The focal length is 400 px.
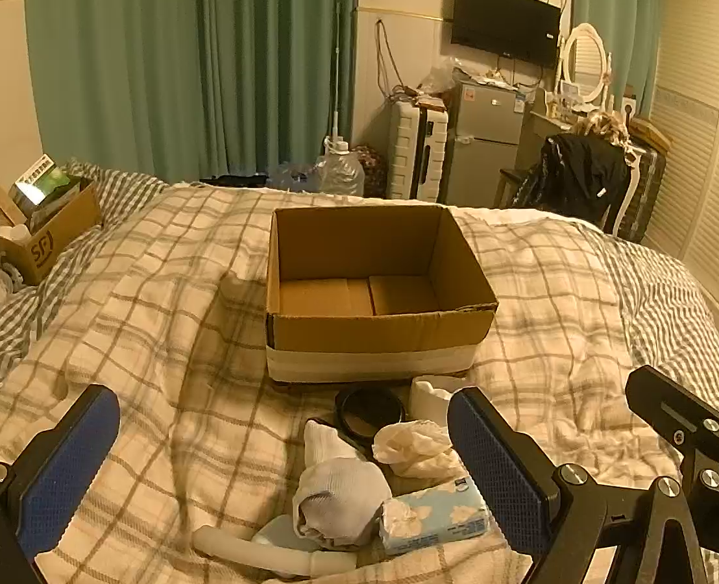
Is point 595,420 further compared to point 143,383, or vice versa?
point 595,420

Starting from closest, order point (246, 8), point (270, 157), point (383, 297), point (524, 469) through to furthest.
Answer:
point (524, 469) < point (383, 297) < point (246, 8) < point (270, 157)

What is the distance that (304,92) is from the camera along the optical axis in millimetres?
2248

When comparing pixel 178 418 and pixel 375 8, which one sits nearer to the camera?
pixel 178 418

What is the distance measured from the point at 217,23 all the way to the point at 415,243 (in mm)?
2246

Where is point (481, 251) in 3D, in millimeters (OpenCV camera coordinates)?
(189, -60, 594)

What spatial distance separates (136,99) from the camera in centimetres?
130.1

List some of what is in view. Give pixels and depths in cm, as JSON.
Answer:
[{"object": "black round lid", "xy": [370, 411], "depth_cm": 37.0}, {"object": "grey-white sock", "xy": [341, 494], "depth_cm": 26.0}, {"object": "black jacket", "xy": [581, 176], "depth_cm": 137.1}, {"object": "white tube", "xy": [272, 549], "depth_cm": 25.0}, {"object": "empty cardboard box", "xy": [379, 286], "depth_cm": 53.8}, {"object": "smaller cardboard box", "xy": [39, 228], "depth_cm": 48.7}]

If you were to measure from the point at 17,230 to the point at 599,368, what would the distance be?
862 mm

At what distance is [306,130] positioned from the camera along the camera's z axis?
7.824ft

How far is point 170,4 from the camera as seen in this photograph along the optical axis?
55.21 inches

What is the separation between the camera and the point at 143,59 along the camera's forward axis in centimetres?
129.3

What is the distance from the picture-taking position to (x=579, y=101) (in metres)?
2.09

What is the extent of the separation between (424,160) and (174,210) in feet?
5.58

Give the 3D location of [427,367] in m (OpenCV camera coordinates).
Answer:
(0.071, 0.077, 0.401)

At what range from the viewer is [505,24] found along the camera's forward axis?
192.7cm

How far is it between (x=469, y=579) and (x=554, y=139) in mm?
1631

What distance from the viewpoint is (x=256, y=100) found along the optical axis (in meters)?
2.24
